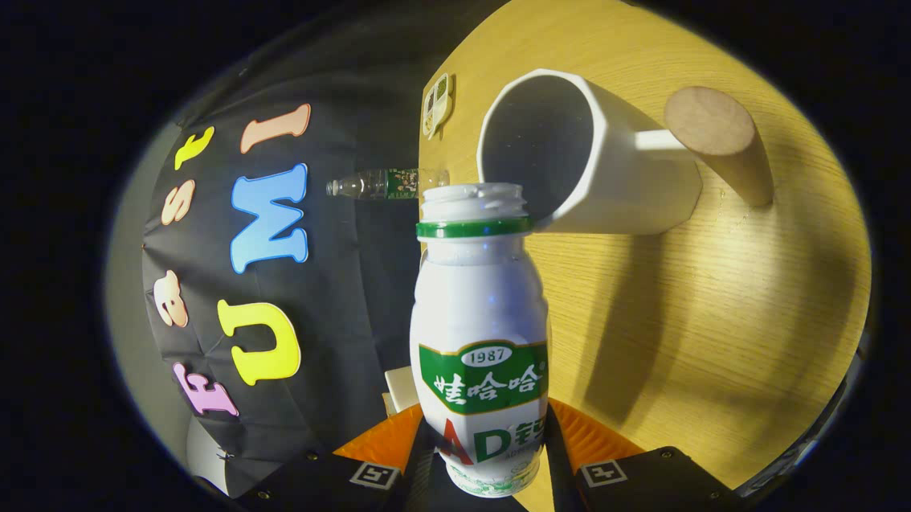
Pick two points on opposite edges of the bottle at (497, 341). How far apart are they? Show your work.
Real size ≈ 5.0 cm
Edges: (410, 341), (547, 341)
Size in pixels = 547 − 410 = 137 px
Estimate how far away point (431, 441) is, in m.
0.107
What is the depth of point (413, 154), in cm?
70.6
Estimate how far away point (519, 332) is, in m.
0.084
